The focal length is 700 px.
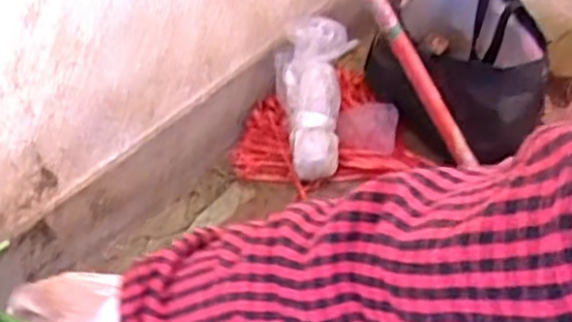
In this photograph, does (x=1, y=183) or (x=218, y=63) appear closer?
(x=1, y=183)

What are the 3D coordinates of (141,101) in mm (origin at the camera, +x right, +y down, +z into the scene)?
(-229, -95, 1097)

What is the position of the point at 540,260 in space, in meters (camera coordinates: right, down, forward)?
(0.086, 0.034, 0.242)

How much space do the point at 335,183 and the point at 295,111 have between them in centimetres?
14.8

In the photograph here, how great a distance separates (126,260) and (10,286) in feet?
0.655

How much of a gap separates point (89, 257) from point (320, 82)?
0.491m

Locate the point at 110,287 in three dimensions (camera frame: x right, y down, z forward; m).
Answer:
(-0.136, 0.098, 0.531)

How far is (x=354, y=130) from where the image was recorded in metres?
1.260

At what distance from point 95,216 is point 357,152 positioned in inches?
18.47

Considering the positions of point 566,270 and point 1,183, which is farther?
point 1,183

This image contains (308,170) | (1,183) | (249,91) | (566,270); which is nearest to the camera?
(566,270)

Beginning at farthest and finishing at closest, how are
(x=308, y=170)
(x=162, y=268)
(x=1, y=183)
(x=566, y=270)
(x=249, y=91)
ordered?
(x=249, y=91) → (x=308, y=170) → (x=1, y=183) → (x=162, y=268) → (x=566, y=270)

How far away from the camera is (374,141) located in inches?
48.03

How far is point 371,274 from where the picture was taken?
1.086ft

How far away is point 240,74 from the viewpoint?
1.304 metres

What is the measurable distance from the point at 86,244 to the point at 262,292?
2.520ft

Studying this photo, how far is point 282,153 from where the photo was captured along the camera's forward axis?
129.3 centimetres

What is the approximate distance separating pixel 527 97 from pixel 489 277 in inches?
34.99

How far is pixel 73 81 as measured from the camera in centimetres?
94.9

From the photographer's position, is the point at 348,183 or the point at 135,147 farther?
the point at 348,183

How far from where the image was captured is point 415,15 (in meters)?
1.297

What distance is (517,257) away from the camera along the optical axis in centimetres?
25.3

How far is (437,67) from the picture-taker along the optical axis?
1.050 meters
